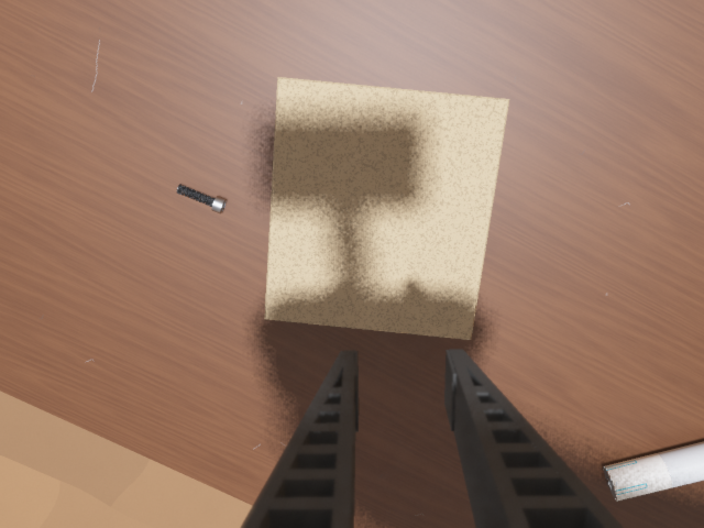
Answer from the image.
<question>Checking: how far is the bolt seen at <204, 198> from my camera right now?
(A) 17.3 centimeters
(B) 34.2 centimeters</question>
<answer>B</answer>
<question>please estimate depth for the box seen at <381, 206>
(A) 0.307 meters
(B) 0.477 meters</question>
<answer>A</answer>
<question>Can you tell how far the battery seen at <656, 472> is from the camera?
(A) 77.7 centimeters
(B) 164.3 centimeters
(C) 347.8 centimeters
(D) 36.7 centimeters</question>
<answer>D</answer>
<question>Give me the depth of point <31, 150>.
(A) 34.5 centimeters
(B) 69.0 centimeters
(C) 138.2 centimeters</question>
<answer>A</answer>
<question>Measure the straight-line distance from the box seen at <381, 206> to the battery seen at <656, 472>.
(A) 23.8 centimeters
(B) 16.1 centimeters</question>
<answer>A</answer>
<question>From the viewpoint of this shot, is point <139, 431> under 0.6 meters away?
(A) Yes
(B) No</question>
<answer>A</answer>
